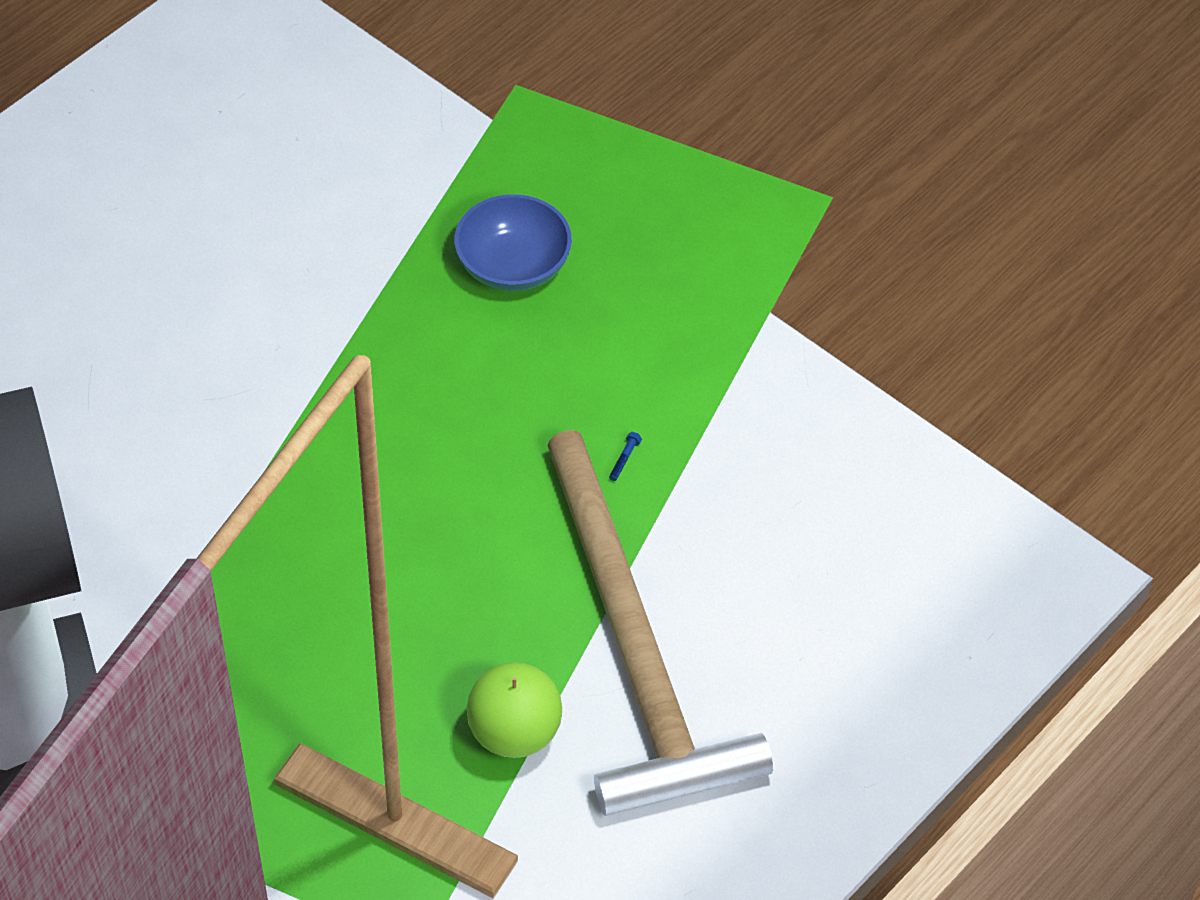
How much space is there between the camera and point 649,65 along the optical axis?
342.3 cm

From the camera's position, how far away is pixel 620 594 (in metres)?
1.93

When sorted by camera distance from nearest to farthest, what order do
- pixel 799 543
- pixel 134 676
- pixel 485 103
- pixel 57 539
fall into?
pixel 134 676, pixel 57 539, pixel 799 543, pixel 485 103

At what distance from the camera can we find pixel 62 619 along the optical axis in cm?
176.2

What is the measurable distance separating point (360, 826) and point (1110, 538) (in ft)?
4.55

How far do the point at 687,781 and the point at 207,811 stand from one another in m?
0.42

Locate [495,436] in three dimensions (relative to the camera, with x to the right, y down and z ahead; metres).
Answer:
(-0.072, -0.009, 2.029)

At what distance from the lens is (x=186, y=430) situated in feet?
6.65

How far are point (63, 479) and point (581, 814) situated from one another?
1.421 ft

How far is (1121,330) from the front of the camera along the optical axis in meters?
3.21

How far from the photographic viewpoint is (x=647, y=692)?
1.88 m

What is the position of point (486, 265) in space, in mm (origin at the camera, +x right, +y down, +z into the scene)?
(-81, -132, 2112)

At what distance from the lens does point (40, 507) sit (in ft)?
4.79

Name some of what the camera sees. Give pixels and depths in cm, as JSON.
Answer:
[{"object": "bowl", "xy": [513, 242], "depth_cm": 212.5}]

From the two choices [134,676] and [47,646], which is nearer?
[134,676]

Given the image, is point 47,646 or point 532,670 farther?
point 532,670

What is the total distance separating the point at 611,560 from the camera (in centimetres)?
194.0

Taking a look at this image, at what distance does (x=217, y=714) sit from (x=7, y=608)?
4.89 inches
